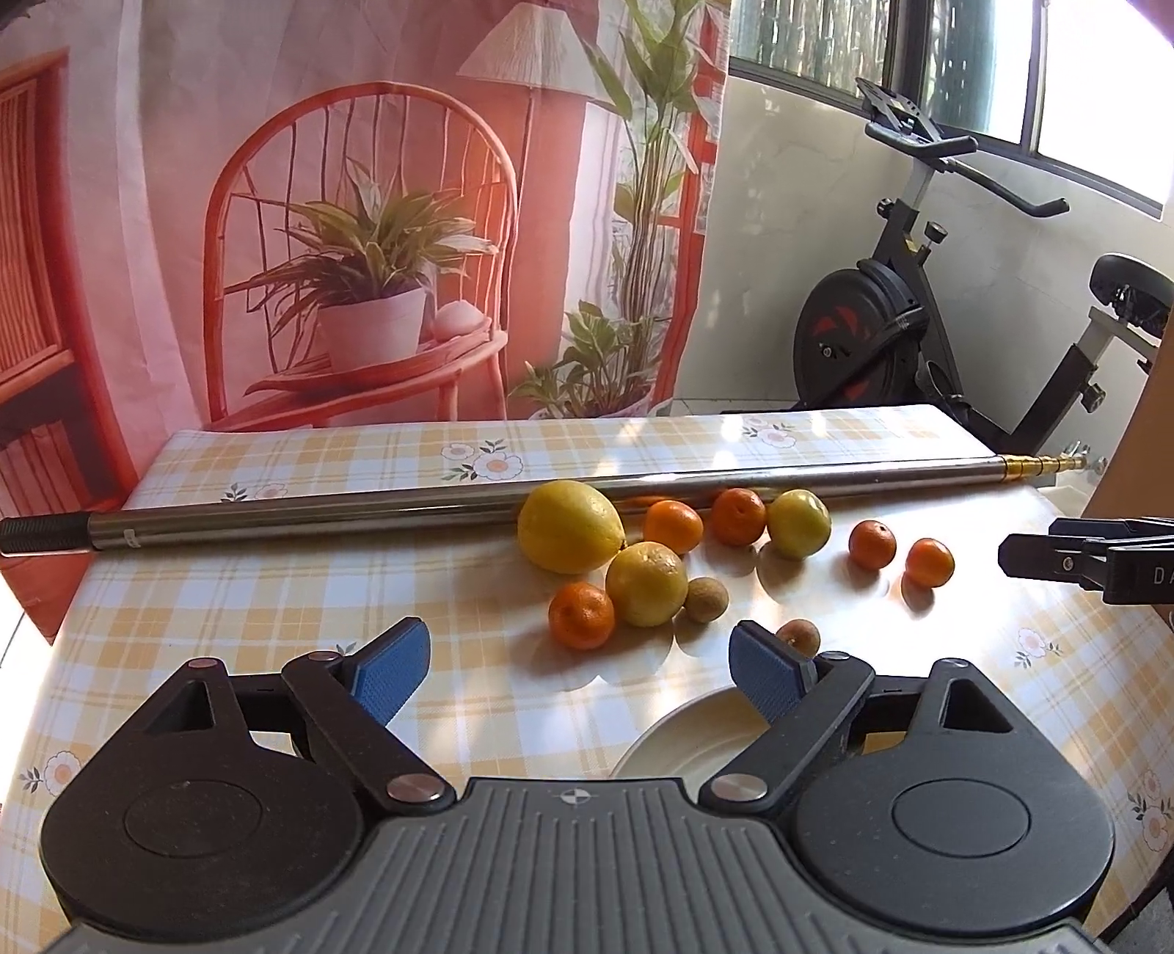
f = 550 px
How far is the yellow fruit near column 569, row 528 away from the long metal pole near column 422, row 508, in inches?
4.0 inches.
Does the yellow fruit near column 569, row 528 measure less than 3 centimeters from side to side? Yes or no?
No.
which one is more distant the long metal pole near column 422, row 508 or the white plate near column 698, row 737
The long metal pole.
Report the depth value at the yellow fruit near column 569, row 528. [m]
0.308 meters.
